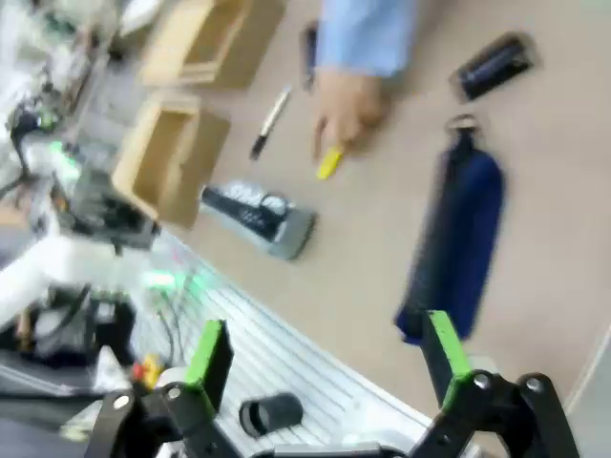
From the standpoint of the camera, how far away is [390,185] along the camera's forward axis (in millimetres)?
454

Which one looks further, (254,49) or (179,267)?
(179,267)

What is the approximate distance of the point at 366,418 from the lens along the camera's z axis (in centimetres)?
54.3

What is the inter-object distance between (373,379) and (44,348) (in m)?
2.889

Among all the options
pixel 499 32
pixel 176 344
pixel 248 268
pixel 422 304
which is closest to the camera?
pixel 422 304

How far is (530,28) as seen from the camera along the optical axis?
348mm

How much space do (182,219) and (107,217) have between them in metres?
2.326

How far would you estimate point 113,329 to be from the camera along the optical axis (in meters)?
2.089

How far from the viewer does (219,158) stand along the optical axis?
2.295ft

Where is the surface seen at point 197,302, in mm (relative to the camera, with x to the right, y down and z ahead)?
(-292, 182, 901)

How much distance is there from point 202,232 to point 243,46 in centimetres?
39.8

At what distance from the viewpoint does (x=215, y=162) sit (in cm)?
69.7

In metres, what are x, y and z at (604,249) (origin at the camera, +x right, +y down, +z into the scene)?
(0.320, 0.014, 0.271)

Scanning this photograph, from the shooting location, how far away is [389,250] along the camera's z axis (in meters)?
0.438

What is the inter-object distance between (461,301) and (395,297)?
100mm

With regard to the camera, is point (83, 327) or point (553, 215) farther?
point (83, 327)

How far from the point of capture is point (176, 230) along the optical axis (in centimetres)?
75.2

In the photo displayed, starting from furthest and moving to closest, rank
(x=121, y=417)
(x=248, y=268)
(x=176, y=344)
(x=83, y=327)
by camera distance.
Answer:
(x=83, y=327), (x=176, y=344), (x=248, y=268), (x=121, y=417)

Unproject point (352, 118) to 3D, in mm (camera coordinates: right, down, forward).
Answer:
(62, -152, 432)

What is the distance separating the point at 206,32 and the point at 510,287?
84.5 cm

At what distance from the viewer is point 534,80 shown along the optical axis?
343 millimetres

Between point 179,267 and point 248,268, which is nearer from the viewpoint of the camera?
point 248,268

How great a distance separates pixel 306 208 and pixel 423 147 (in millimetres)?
199
